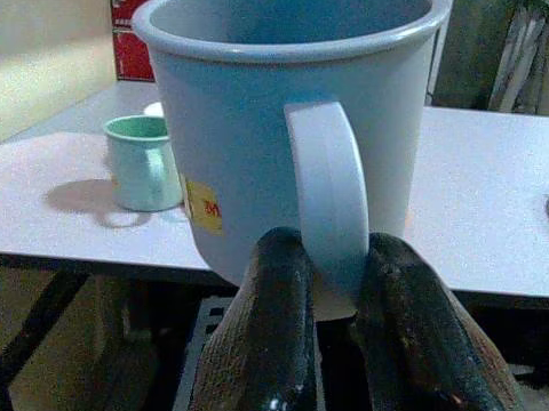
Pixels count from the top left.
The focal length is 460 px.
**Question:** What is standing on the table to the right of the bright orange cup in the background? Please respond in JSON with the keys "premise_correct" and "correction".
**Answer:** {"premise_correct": false, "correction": "The cup in the background is pale green, not bright orange, and it stands to the left of the large mug."}

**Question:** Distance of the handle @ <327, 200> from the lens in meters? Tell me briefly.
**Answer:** 0.083 m or so.

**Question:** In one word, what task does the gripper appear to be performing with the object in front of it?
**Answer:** Grasping

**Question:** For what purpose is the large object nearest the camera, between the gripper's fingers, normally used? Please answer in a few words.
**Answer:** Holding drinks

